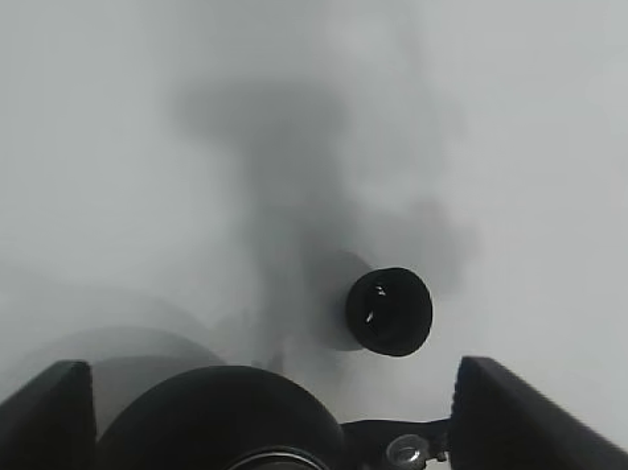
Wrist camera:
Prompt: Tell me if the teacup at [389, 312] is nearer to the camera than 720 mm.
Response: Yes

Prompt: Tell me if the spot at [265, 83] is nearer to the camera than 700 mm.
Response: Yes

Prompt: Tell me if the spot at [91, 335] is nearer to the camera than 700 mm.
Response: Yes

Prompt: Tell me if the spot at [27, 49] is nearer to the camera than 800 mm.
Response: Yes

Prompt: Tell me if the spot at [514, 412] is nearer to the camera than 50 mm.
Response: No

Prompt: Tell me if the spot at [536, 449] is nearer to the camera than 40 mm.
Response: No

